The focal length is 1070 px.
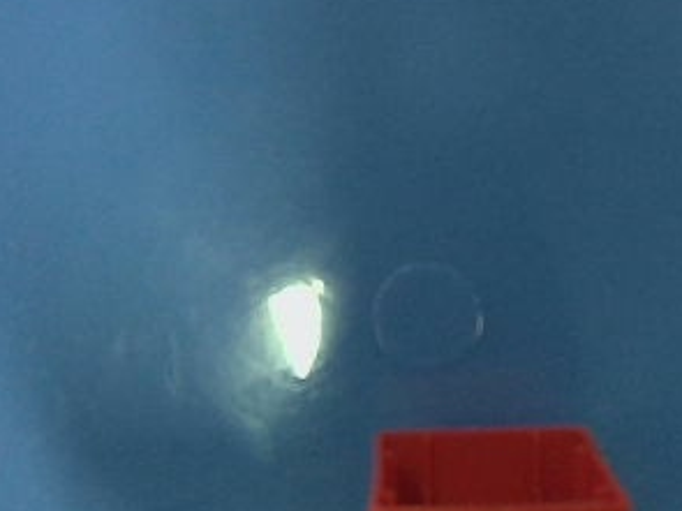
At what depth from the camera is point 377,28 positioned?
152 millimetres

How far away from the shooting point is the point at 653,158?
152 millimetres

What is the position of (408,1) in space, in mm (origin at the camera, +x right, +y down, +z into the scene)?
(10, -36, 151)

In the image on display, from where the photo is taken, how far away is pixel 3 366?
16.0 centimetres

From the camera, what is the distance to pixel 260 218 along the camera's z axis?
0.156 metres

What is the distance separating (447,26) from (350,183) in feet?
0.086

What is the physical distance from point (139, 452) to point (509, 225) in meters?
0.064

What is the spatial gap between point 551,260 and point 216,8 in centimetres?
6.0

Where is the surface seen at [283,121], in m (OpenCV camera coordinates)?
(-0.008, -0.019, 0.154)

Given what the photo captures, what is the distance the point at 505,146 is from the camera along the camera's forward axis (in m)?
0.153

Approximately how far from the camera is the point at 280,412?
0.159 metres

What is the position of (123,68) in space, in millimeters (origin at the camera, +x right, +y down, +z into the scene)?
(-31, -27, 154)

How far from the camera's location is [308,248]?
15.6 cm

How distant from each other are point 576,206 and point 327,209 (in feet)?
0.119

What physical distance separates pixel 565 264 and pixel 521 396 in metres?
0.020

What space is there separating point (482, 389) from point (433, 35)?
52mm

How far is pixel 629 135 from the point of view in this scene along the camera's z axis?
0.152m

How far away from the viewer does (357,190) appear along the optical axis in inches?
6.09
